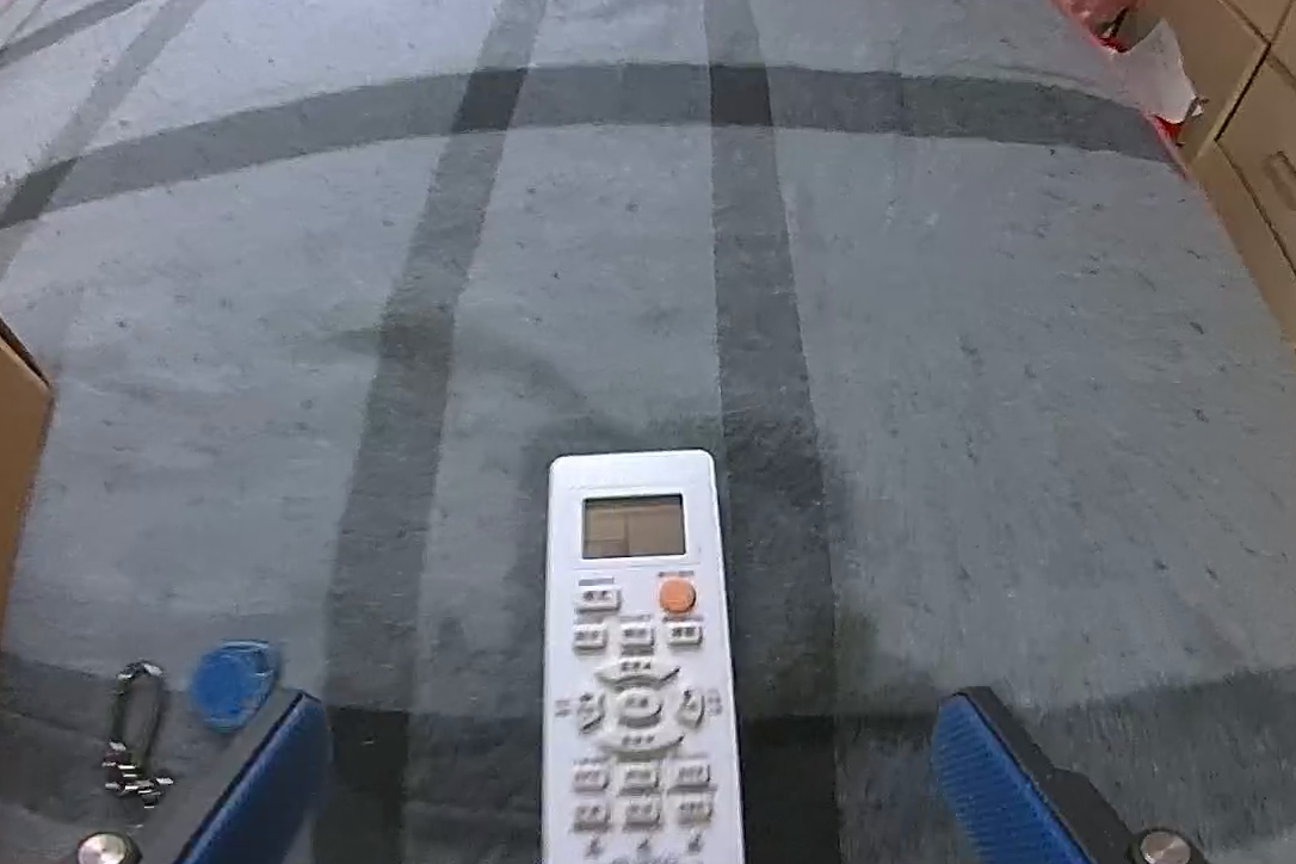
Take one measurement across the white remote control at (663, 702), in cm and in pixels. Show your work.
Actual size: about 4.8 cm
Edge pixels: (544, 706), (732, 700)
Apparent size = sqrt((732 - 544)^2 + (706 - 700)^2) = 188 px
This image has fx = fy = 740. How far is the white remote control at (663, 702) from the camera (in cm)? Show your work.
Distance from the camera = focal length * actual size / apparent size = 740 * 4.8 / 188 = 18.9 cm
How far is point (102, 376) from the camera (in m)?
0.249
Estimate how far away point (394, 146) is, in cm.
30.1
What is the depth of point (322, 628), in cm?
20.1
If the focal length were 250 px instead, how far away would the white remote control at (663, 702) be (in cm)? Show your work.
Distance from the camera = focal length * actual size / apparent size = 250 * 4.8 / 188 = 6.4 cm
